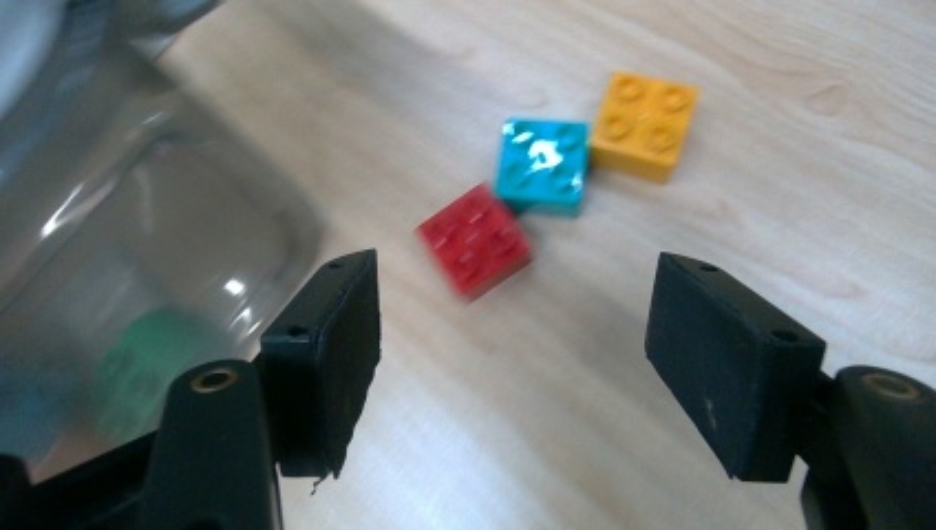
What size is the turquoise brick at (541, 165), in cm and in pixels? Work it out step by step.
True size ≈ 3.4 cm
Endpoints: (538, 210), (545, 122)
Size in pixels = √((545 − 538)² + (210 − 122)²) = 88 px
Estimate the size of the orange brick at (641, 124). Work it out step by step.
True size ≈ 3.4 cm
Endpoints: (629, 172), (653, 80)
Size in pixels = √((653 − 629)² + (172 − 80)²) = 95 px
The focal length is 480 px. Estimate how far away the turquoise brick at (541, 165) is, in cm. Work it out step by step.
Depth = focal length × true size ÷ size in pixels = 480 × 3.4 ÷ 88 = 18.5 cm
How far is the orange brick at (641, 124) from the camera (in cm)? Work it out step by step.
Depth = focal length × true size ÷ size in pixels = 480 × 3.4 ÷ 95 = 17.2 cm
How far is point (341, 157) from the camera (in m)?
0.21
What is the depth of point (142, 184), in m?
0.23
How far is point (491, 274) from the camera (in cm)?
17.2
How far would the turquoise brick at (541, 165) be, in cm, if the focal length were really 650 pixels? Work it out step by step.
Depth = focal length × true size ÷ size in pixels = 650 × 3.4 ÷ 88 = 25.1 cm
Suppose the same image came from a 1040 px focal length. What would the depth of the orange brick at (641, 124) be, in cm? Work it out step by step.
Depth = focal length × true size ÷ size in pixels = 1040 × 3.4 ÷ 95 = 37.2 cm
